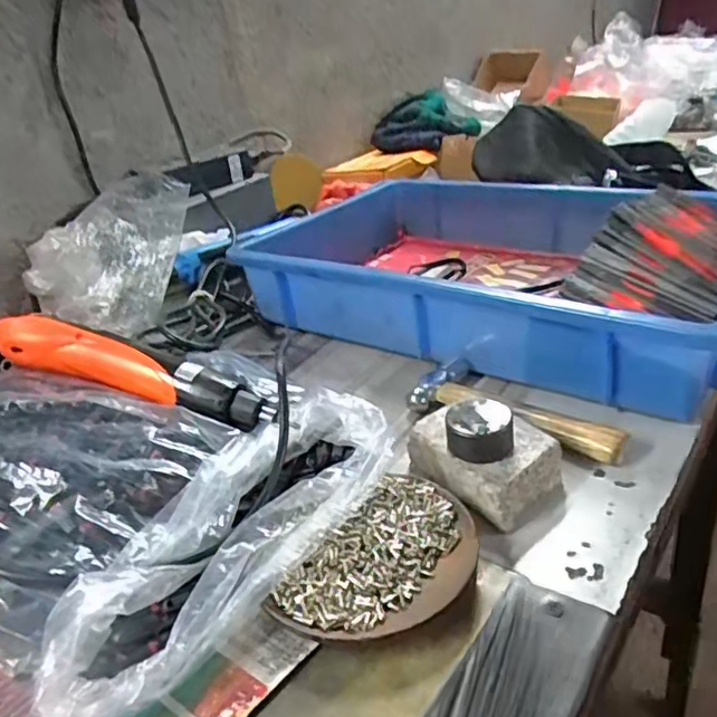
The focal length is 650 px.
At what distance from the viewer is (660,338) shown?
39.5cm

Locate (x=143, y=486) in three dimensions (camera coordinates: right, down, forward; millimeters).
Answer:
(-121, 72, 366)

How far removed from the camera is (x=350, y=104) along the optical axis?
1.040 metres

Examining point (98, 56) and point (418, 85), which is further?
point (418, 85)

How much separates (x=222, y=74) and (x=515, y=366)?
1.870 feet

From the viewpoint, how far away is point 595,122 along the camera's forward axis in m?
1.151

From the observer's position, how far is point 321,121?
1.026 meters

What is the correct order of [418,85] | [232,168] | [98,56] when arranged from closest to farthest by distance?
1. [98,56]
2. [232,168]
3. [418,85]

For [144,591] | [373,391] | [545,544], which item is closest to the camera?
[144,591]

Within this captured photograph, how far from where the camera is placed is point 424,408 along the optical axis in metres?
0.472

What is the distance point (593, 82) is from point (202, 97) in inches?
37.36

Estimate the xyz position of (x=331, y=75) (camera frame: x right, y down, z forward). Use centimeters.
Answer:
(-4.1, -42.9, 98.4)

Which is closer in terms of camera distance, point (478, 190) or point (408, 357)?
point (408, 357)

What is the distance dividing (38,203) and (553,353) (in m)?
0.531

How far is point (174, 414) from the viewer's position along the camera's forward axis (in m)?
0.399

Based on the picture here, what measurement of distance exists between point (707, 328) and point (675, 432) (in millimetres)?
78

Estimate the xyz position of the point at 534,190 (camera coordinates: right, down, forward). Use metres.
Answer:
(0.190, -0.182, 0.702)

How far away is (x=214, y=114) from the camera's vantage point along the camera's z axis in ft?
2.696

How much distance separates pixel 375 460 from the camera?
37.6cm

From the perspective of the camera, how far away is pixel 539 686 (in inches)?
10.44

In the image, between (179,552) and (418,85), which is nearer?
(179,552)

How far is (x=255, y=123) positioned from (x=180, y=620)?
2.386 feet

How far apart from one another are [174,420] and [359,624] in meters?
0.173
